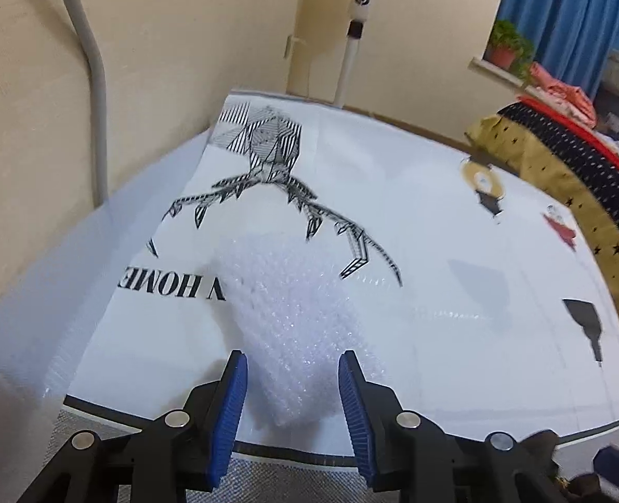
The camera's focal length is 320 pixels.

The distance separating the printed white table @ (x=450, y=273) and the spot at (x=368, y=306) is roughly 7.8 cm.
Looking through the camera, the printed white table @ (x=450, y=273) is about 20.8 cm away.
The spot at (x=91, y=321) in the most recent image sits 12.5 cm from the camera.
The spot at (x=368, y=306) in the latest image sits 17.0 cm from the camera.
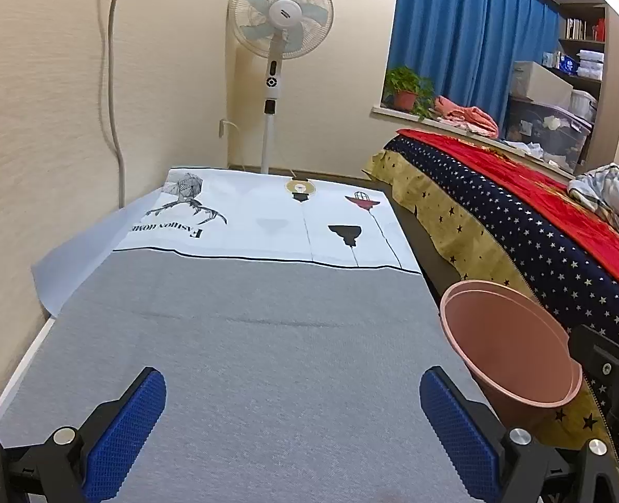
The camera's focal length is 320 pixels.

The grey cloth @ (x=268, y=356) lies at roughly 28.6 cm from the camera.
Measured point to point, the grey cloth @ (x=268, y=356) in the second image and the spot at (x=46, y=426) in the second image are 21.7 cm apart.
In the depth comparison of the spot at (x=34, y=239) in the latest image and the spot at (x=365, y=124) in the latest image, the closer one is the spot at (x=34, y=239) in the latest image.
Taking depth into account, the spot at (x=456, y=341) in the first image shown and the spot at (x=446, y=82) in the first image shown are 139.3 cm apart.
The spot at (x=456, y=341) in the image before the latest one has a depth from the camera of 16.4 cm.
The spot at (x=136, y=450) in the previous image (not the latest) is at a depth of 5.7 cm.
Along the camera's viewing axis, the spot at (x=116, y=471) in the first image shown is 5.5 cm out.
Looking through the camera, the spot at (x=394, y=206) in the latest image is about 114.6 cm away.
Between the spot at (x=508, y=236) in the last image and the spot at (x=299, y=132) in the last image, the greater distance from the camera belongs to the spot at (x=299, y=132) in the last image.
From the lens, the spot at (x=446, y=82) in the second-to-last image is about 117.8 cm away.
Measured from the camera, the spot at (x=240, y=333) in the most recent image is 30.5 cm away.
